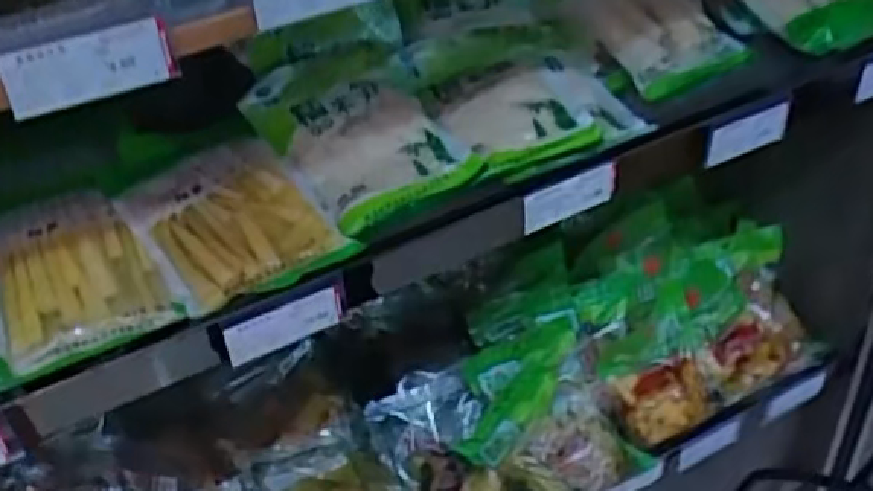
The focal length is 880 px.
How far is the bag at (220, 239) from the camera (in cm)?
71.8
